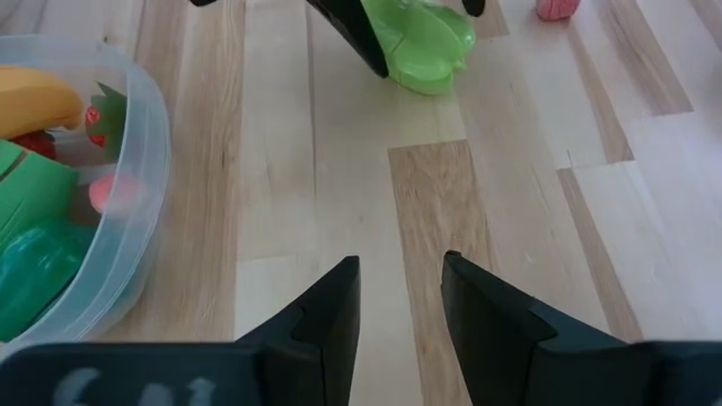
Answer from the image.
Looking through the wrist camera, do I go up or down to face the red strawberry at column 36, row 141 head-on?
Up
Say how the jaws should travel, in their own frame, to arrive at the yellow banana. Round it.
Left 17 cm, up 4 cm and forward 9 cm
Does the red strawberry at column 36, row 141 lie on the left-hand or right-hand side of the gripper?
Left
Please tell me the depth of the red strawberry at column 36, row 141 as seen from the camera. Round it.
19 cm
